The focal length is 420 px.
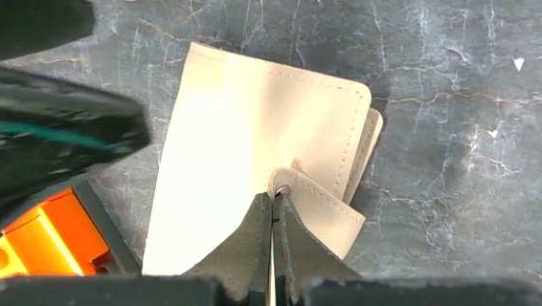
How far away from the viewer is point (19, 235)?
0.625 feet

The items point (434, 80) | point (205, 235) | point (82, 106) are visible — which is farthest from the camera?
point (205, 235)

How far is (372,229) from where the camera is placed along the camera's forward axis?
15.9 centimetres

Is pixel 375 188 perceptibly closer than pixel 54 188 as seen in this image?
No

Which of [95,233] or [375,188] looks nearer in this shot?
[375,188]

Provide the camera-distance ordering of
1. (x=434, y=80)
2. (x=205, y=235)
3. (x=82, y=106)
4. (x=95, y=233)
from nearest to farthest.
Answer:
(x=82, y=106), (x=434, y=80), (x=205, y=235), (x=95, y=233)

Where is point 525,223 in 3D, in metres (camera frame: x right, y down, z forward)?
(0.088, 0.024, 0.140)

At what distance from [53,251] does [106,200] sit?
0.107ft

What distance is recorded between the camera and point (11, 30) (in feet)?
0.38

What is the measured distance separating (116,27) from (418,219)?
0.494ft

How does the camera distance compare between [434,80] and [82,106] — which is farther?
[434,80]

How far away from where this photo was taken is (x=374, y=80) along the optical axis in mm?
150

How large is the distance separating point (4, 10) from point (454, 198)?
0.15 m

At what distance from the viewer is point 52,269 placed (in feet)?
0.61

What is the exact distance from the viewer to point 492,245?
0.477 feet

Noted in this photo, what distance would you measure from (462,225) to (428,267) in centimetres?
2.1

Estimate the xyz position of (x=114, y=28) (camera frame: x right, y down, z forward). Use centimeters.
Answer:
(-6.9, -5.5, 18.4)

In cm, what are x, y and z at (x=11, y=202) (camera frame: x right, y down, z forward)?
(-5.5, 1.0, 8.8)

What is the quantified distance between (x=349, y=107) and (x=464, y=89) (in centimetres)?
3.9

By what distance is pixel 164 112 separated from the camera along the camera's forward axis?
183 mm

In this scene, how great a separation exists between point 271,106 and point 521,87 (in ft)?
0.27

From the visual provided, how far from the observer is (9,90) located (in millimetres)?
74

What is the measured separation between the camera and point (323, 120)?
144mm
